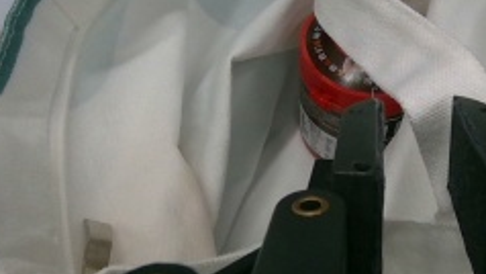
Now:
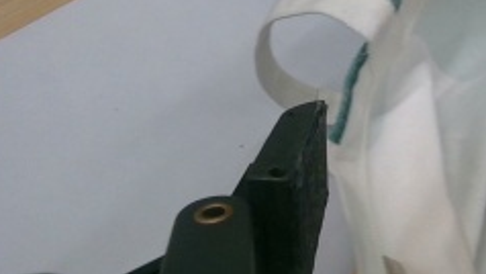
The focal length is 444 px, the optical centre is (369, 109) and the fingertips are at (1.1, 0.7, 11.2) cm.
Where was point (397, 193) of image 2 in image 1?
[121, 152]
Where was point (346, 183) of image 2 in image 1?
[12, 140]
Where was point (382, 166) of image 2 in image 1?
[103, 124]
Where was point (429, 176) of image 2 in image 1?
[162, 130]
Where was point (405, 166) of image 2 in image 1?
[137, 124]
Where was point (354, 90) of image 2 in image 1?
[27, 32]
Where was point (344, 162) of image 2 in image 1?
[15, 116]
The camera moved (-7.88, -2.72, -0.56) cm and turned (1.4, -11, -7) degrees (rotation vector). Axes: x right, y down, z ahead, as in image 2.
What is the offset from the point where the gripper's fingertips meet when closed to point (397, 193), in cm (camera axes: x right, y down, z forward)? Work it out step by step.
Same point in image 1: (121, 152)
Lens distortion: small
Without the rotation = (121, 152) rotated by (-1.4, 11, 7) degrees = (219, 136)
Disparity in x = 219 - 397 = -178 px
Pixels from centre = 219 - 369 = -150 px
Depth = (focal length * move right - pixels from centre * move ahead) / disparity = (444 * (-7.88) - (-150) * (-0.56)) / (-178) = (-3498.72 - 84) / (-178) = -3582.72 / (-178) = 20.1 cm
Right of the camera = (x - centre x) * depth / focal length = (397 - 369) * 20.1 / 444 = 1.3 cm
Down from the camera = (y - centre y) * depth / focal length = (193 - 109) * 20.1 / 444 = 3.8 cm
From the fingertips = (right, down, depth) - fingertips = (1.3, 3.8, 20.1) - (1.1, 0.7, 11.2) = (0.2, 3.1, 8.9) cm
Between the fingers? no
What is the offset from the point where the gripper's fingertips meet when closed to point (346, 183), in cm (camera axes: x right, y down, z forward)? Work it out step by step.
Same point in image 1: (12, 140)
Lens distortion: small
Without the rotation = (12, 140) rotated by (-1.4, 11, 7) degrees = (133, 113)
Disparity in x = 133 - 346 = -213 px
Pixels from centre = 133 - 369 = -236 px
Depth = (focal length * move right - pixels from centre * move ahead) / disparity = (444 * (-7.88) - (-236) * (-0.56)) / (-213) = (-3498.72 - 132.16) / (-213) = -3630.88 / (-213) = 17.0 cm
Right of the camera = (x - centre x) * depth / focal length = (346 - 369) * 17.0 / 444 = -0.9 cm
Down from the camera = (y - centre y) * depth / focal length = (183 - 109) * 17.0 / 444 = 2.8 cm
From the fingertips = (right, down, depth) - fingertips = (-0.9, 2.8, 17.0) - (1.1, 0.7, 11.2) = (-2.0, 2.1, 5.8) cm
Between the fingers? no
